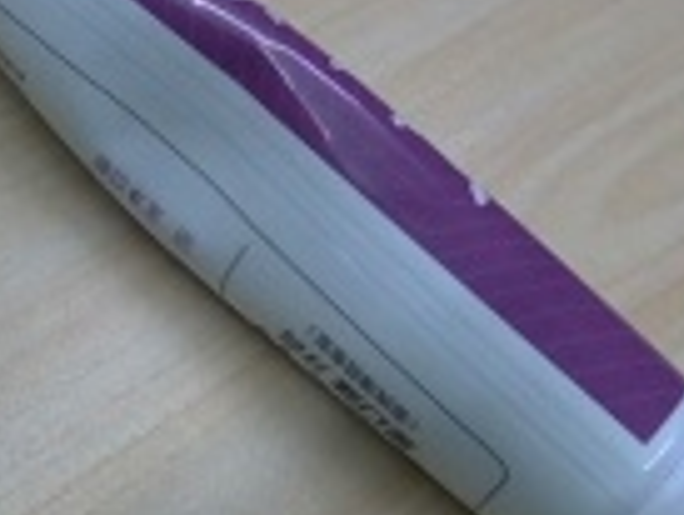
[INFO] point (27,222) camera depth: 6 in
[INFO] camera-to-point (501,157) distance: 7 in
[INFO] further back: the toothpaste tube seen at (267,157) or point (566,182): Point (566,182)
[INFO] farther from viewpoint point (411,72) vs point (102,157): Point (411,72)
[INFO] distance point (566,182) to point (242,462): 3 in
